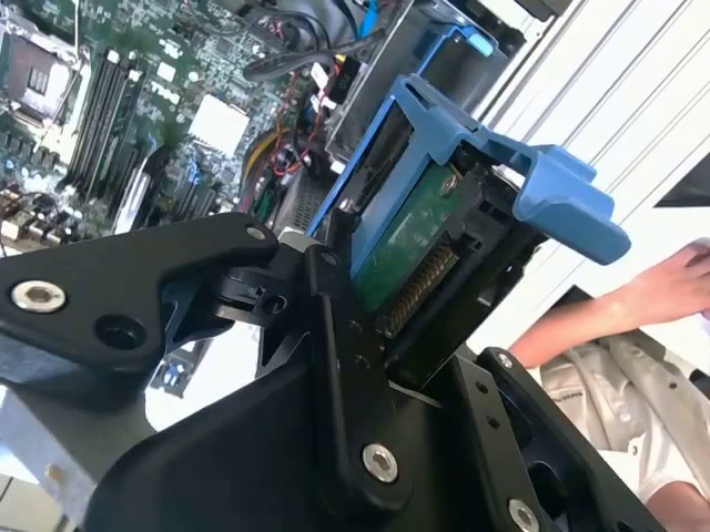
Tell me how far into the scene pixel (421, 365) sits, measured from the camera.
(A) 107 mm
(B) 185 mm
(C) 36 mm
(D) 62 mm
(A)
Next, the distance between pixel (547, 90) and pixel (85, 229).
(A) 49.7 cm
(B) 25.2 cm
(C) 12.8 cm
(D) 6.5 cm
(A)
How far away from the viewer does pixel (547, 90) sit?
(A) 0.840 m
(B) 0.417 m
(B)
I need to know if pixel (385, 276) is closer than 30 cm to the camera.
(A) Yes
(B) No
(A)
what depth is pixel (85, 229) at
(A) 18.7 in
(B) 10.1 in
(A)
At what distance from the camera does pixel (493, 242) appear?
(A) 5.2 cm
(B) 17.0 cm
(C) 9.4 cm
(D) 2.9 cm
(C)
